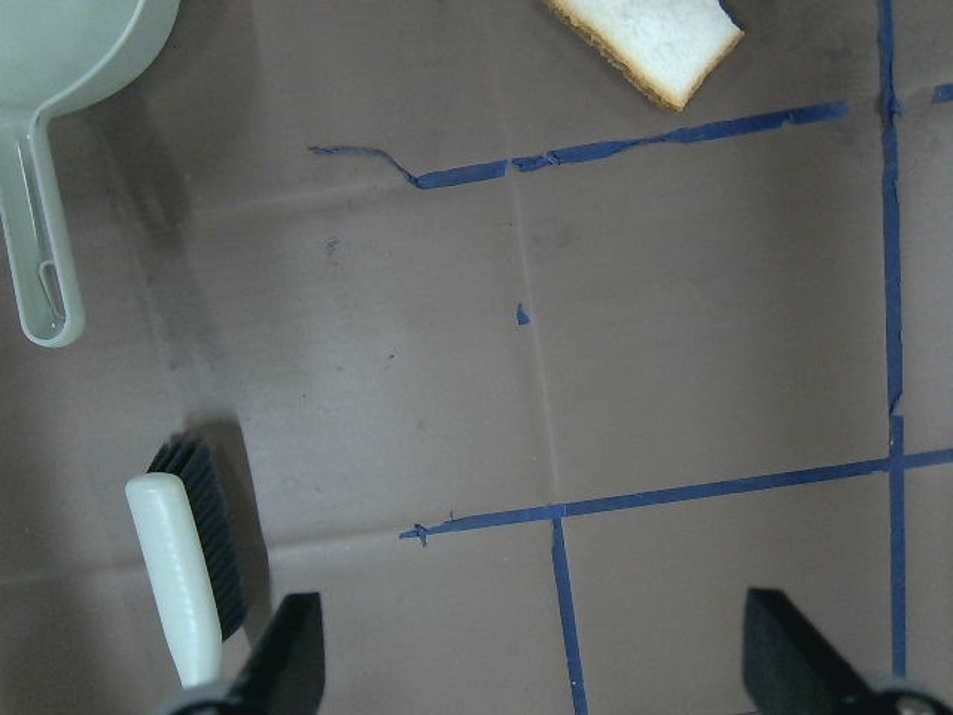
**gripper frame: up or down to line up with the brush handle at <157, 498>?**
Down

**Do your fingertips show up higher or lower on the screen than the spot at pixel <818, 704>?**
Higher

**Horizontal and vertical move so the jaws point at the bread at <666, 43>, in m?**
0.096 meters right, then 0.213 meters up

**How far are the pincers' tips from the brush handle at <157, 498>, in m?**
Approximately 0.348 meters

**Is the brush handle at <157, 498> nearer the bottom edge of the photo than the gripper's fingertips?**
No

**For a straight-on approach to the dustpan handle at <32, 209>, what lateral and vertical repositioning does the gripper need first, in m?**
0.262 meters left, then 0.115 meters up

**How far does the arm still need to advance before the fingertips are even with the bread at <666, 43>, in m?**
Approximately 0.269 meters

